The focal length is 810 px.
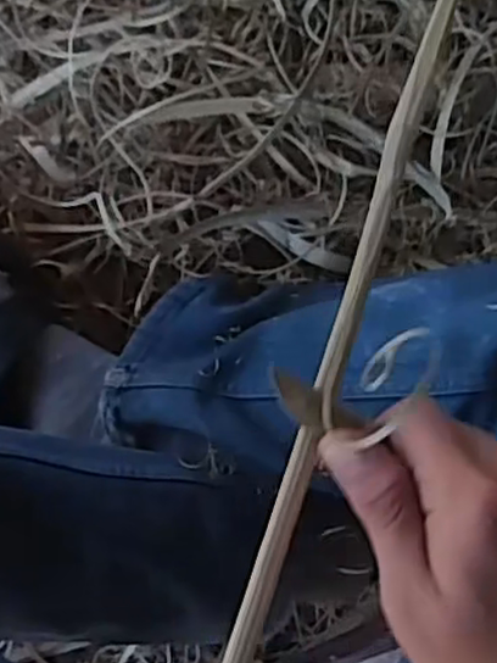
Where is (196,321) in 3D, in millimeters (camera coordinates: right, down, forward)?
(-35, -5, 572)

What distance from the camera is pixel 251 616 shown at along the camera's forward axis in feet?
0.796

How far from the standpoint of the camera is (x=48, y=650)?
0.613 m

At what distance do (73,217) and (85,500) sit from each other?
0.247 m

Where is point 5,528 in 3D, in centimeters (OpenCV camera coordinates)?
(-13.8, 11.3, 46.0)

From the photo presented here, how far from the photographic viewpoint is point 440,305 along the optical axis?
51.7 cm

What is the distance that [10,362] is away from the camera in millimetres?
574

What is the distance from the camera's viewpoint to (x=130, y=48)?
586mm

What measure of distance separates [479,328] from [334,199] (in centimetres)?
15.9

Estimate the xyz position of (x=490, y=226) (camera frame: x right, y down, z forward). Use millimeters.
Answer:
(186, -78, 633)

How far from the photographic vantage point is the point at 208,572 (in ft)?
1.698

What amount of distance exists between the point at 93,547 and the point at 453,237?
357mm

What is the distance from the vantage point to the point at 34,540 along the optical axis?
0.468 meters

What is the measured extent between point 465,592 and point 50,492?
0.292 meters

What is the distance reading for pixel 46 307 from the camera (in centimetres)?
62.1

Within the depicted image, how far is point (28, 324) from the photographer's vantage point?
58.1cm
